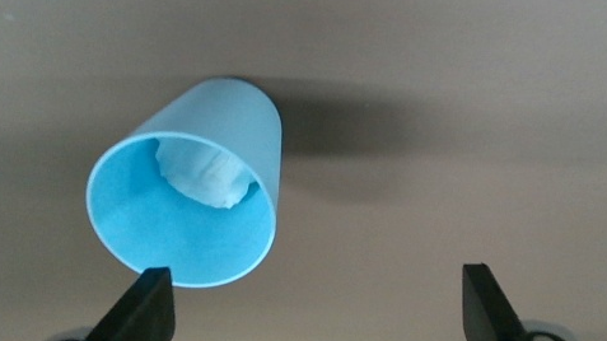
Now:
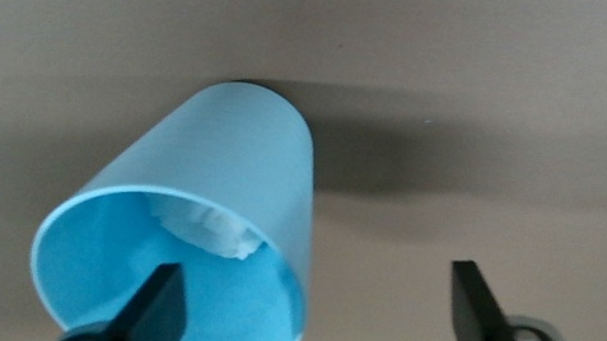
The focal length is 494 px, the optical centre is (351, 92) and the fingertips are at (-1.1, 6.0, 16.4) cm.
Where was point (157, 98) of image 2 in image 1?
[162, 92]
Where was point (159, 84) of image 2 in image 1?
[164, 81]
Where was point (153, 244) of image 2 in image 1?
[164, 194]
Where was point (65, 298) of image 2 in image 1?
[110, 228]
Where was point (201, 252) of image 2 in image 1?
[199, 204]
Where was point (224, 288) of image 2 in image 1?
[218, 228]
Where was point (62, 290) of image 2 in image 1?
[108, 224]
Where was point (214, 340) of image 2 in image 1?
[211, 259]
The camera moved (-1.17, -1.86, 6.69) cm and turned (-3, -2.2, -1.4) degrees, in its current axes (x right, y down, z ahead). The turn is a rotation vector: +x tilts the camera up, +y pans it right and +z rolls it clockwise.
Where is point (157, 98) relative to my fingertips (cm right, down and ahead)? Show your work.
Match in image 1: (162, 92)
Lens distortion: small
Corrected for the turn = (162, 92) rotated by (3, 2.2, 1.4) degrees = (184, 62)
Shift in y = 62 - 98 = -36 px
Pixels from centre = 62 - 92 = -30 px
Depth = (focal length · move down - pixels from centre · move ahead) / shift = (494 · (-1.86) - (-30) · 6.69) / (-36) = (-918.84 - (-200.7)) / (-36) = -718.14 / (-36) = 19.9 cm
Right of the camera = (x - centre x) · depth / focal length = (157 - 351) · 19.9 / 494 = -7.8 cm
Down from the camera = (y - centre y) · depth / focal length = (98 - 92) · 19.9 / 494 = 0.2 cm
Offset = (right, down, depth) - fingertips = (-7.8, 0.2, 19.9) - (-1.1, 6.0, 16.4) = (-6.7, -5.8, 3.5) cm
Between the fingers? no
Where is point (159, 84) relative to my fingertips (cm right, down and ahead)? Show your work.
Match in image 1: (164, 81)
Lens distortion: small
Corrected for the turn = (164, 81) rotated by (3, 2.2, 1.4) degrees = (186, 51)
Shift in y = 51 - 84 = -33 px
Pixels from centre = 51 - 92 = -41 px
Depth = (focal length · move down - pixels from centre · move ahead) / shift = (494 · (-1.86) - (-41) · 6.69) / (-33) = (-918.84 - (-274.29)) / (-33) = -644.55 / (-33) = 19.5 cm
Right of the camera = (x - centre x) · depth / focal length = (159 - 351) · 19.5 / 494 = -7.6 cm
Down from the camera = (y - centre y) · depth / focal length = (84 - 92) · 19.5 / 494 = -0.3 cm
Offset = (right, down, depth) - fingertips = (-7.6, -0.3, 19.5) - (-1.1, 6.0, 16.4) = (-6.5, -6.3, 3.1) cm
Between the fingers? no
